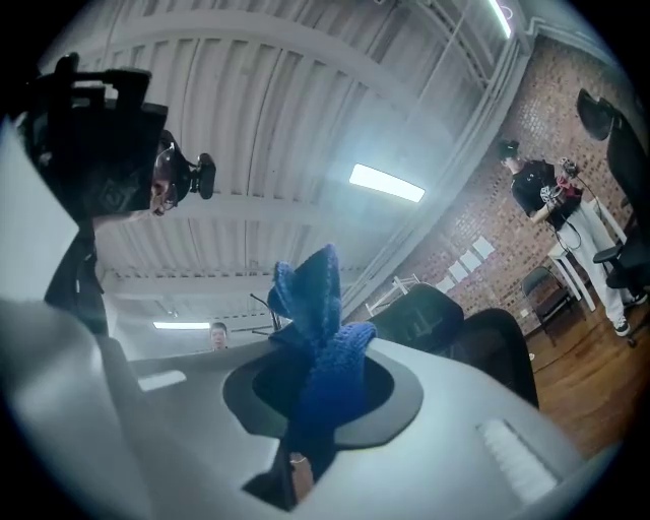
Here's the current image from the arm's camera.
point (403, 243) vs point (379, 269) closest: point (403, 243)
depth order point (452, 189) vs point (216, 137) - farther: point (452, 189)
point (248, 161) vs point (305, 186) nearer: point (248, 161)
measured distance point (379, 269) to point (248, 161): 3.26 metres
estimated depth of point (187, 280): 2.18 metres
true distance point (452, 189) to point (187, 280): 4.86 metres
